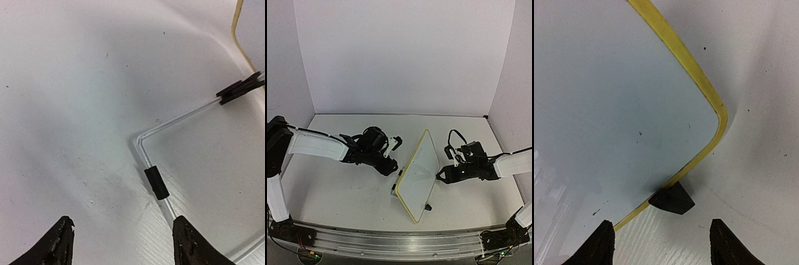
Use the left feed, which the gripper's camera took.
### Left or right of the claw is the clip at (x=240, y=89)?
right

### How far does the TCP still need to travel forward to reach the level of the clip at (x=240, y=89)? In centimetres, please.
~11.2 cm

